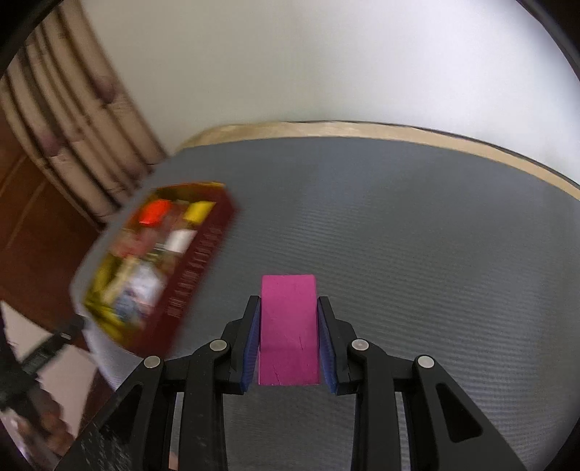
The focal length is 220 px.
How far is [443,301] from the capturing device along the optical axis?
0.16 metres

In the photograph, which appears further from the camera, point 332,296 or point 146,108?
point 146,108

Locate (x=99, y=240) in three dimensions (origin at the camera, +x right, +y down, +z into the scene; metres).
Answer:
(-0.501, -0.015, 0.434)

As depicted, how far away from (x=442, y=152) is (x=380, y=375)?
0.36 metres

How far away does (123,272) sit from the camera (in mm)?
254

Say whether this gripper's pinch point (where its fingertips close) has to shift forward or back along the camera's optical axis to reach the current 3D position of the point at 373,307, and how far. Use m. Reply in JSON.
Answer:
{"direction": "forward", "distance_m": 0.055}

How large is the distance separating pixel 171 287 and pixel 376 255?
0.21 meters

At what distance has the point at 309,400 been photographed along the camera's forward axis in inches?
5.96

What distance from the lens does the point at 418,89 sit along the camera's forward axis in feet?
0.92

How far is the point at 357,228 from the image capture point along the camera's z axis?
237 mm

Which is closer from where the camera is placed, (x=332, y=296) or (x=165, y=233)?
(x=332, y=296)

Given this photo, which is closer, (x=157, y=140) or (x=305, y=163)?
(x=305, y=163)

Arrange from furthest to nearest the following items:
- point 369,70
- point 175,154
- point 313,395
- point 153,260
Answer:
point 175,154
point 369,70
point 153,260
point 313,395

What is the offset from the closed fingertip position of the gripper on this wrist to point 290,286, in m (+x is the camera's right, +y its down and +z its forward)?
(0.000, -0.013, 0.000)

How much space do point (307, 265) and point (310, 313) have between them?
11.3 cm

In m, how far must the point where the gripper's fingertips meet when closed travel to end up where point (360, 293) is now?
0.09

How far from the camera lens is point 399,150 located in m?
0.30

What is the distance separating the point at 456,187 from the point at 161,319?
388mm

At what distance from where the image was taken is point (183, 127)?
2.033 feet

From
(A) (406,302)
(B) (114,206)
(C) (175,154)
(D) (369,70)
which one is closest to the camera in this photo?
(A) (406,302)

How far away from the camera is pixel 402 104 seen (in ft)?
1.06

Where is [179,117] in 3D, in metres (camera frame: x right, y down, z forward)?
(-0.362, -0.426, 0.586)

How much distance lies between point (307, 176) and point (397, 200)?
0.440ft

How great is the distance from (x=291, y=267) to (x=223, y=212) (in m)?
0.12

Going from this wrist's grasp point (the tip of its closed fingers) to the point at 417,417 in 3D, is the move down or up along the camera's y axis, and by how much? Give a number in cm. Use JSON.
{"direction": "down", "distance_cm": 2.4}

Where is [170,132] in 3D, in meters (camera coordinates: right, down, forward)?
(-0.434, -0.420, 0.661)

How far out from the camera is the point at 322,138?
14.58 inches
